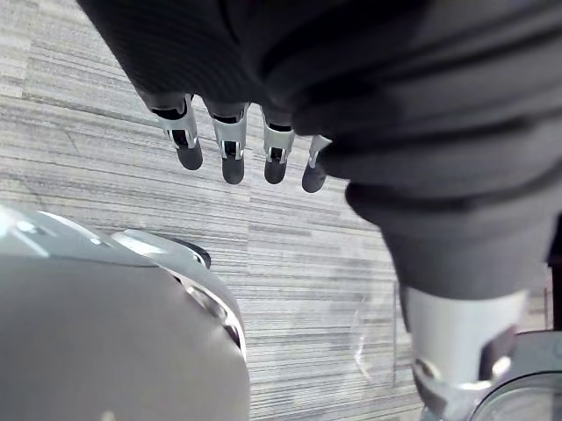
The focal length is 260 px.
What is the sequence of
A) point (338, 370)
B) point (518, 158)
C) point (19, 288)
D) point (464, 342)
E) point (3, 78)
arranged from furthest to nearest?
point (338, 370) > point (3, 78) > point (19, 288) > point (464, 342) > point (518, 158)

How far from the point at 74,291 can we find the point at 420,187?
151mm

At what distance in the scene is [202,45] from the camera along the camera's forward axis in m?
0.065

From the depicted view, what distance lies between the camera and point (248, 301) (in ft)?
1.946

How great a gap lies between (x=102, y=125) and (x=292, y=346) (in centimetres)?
61.2

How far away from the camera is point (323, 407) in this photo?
634mm

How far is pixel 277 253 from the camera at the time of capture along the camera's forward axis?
0.634 metres

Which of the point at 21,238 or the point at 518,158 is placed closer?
the point at 518,158

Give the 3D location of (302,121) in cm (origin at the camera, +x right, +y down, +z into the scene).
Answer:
(0.3, -2.4, 6.5)

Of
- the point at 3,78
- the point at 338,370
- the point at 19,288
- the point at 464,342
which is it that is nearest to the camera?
the point at 464,342

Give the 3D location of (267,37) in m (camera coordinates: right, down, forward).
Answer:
(-0.004, -0.036, 0.053)

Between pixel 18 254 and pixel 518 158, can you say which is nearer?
pixel 518 158

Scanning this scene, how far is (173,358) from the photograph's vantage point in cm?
13.8

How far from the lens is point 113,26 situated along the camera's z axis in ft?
0.214

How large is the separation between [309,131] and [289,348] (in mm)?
639

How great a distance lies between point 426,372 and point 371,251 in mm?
676

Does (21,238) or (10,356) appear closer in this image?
(10,356)

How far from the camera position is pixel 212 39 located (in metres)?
0.062

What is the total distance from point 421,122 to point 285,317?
0.624 m

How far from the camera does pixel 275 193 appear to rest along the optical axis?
65.0 cm

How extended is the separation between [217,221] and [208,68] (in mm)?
532

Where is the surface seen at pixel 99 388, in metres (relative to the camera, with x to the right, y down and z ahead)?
(-0.072, 0.065, 0.102)

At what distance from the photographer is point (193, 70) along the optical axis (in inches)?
2.95
